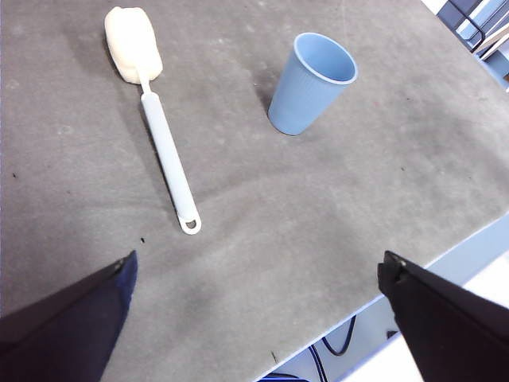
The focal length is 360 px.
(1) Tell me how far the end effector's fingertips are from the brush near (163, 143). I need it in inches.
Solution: roughly 10.5 in
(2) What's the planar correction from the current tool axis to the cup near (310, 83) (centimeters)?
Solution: It's 5.6 cm to the right and 4.3 cm up in the gripper's frame.
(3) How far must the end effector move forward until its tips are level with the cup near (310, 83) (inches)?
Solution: Approx. 11.9 in.
